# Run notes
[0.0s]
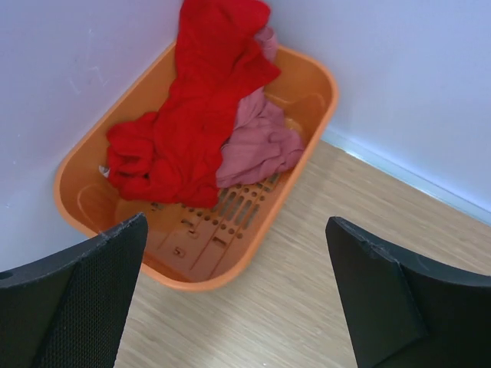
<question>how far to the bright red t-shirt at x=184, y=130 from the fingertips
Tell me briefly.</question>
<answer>About 14.9 inches straight-line.</answer>
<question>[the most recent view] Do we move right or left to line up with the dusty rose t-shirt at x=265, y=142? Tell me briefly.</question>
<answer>From what I can see, right.</answer>
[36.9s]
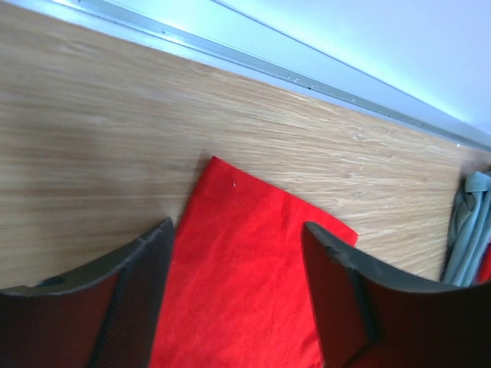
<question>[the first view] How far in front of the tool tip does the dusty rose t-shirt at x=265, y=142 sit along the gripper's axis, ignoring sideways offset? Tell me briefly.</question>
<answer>12.9 inches forward.</answer>
